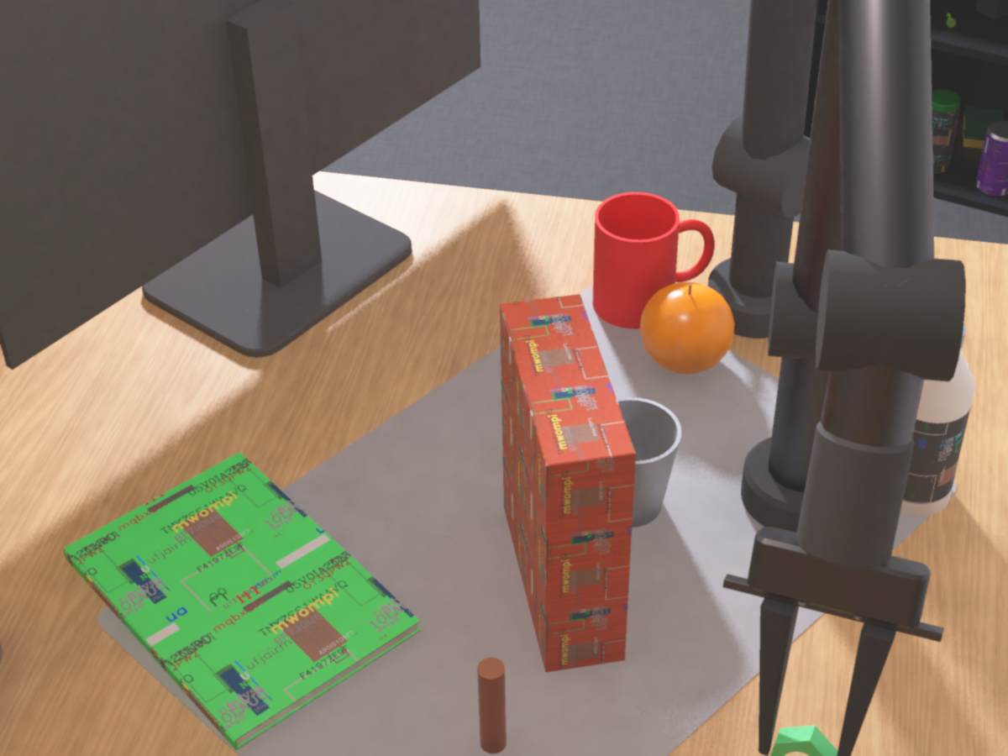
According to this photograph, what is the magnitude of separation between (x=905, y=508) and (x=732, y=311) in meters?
0.254

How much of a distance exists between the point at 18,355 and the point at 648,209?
56.2 cm

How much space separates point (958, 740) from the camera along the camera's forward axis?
1.156m

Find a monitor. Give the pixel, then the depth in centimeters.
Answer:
(202, 154), 141.5 centimeters

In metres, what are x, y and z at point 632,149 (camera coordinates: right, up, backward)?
(0.244, 0.433, -3.136)

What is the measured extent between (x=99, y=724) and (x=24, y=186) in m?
0.413

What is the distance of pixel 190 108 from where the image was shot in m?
1.381

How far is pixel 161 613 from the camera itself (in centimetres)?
123.8

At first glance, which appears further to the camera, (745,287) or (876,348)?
(745,287)

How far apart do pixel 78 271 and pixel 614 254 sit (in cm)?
45.5

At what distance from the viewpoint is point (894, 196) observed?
92.8 cm

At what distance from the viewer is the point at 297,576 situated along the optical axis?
1.264 meters

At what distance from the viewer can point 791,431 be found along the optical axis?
125.6cm

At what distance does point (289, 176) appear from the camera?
58.17 inches

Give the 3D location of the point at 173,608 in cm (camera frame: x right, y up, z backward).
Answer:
(-24.7, -17.3, -124.2)

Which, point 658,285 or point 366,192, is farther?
point 366,192

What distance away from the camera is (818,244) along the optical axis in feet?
3.713

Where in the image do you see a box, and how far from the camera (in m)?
(566,481), 1.079 m

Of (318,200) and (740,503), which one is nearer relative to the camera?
(740,503)
